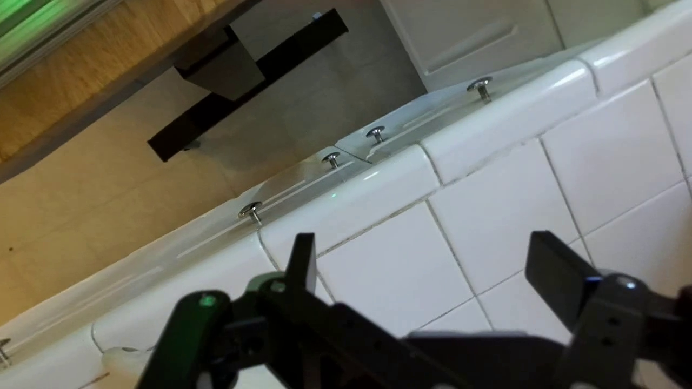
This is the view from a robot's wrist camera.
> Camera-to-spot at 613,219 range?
35.9cm
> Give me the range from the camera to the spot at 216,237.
41.4cm
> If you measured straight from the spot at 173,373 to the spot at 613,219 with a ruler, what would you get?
39.1cm
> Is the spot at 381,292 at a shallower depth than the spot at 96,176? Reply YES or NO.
YES
